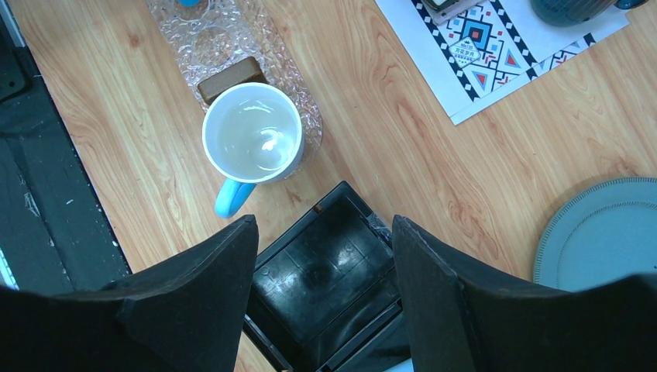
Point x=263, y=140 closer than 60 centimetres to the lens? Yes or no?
yes
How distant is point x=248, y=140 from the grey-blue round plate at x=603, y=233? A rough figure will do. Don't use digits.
thirty-nine centimetres
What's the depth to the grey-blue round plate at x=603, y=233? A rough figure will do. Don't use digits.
thirty-six centimetres
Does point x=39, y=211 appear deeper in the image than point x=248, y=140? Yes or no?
yes
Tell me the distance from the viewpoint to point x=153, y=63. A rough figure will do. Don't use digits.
thirty-nine centimetres
